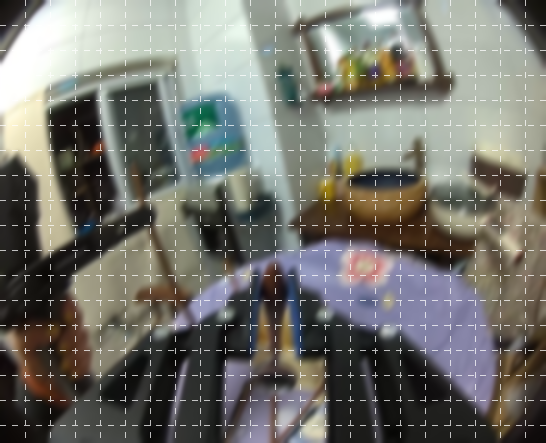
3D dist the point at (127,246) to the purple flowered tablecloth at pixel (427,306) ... 1187 millimetres
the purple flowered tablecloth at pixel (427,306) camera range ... 335 millimetres
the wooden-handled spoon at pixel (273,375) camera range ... 91 millimetres
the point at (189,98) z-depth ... 1020 millimetres
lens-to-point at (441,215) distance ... 512 millimetres
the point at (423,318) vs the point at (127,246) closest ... the point at (423,318)
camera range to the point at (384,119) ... 863 millimetres
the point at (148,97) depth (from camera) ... 907 millimetres
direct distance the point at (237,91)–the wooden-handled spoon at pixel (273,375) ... 1076 millimetres
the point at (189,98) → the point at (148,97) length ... 255 millimetres
